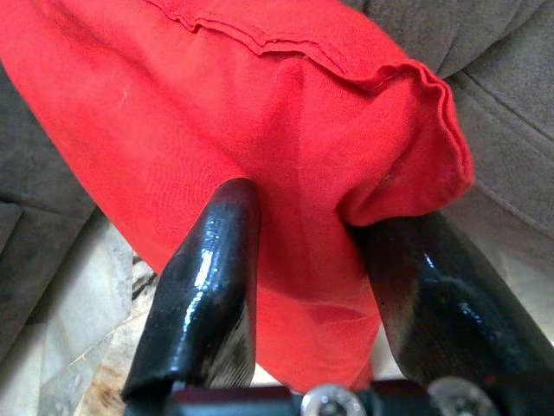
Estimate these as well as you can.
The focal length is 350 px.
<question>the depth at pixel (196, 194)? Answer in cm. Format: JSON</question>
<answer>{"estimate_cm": 11.3}</answer>
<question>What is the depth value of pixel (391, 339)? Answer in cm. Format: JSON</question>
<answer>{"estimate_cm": 7.1}</answer>
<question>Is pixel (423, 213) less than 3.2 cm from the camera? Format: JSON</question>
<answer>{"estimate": false}</answer>
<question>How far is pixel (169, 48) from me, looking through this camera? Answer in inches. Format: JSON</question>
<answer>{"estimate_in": 4.3}</answer>
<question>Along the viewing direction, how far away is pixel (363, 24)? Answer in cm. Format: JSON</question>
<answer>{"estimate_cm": 8.0}</answer>
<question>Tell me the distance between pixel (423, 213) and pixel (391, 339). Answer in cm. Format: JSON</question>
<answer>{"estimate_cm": 2.7}</answer>
